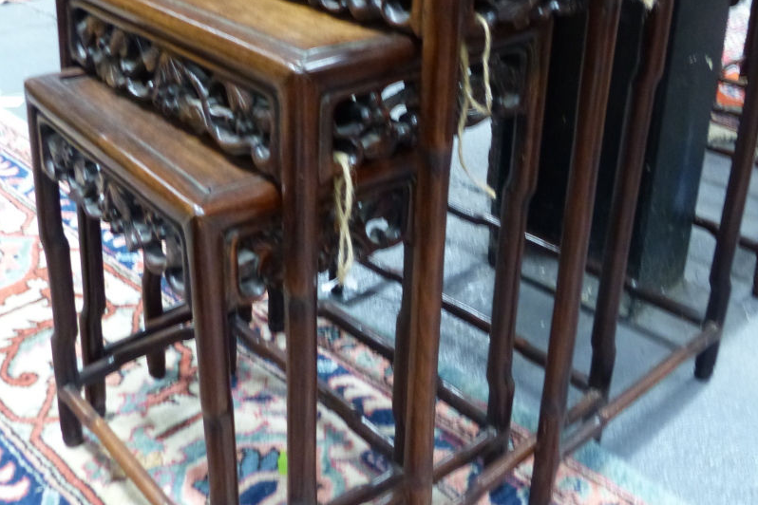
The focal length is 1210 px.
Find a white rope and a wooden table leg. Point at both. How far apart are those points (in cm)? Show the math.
White rope: pixel (475, 102), depth: about 113.9 cm
Wooden table leg: pixel (586, 137), depth: about 121.8 cm
Difference in the image plane: about 12.2 cm
Depth difference = 121.8 - 113.9 = 7.9 cm
Distance = sqrt(difference in the image plane^2 + depth difference^2) = sqrt(12.2^2 + 7.9^2) = 14.5 cm
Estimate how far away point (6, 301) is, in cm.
177.4
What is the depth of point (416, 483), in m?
1.199
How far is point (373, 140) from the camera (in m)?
1.067
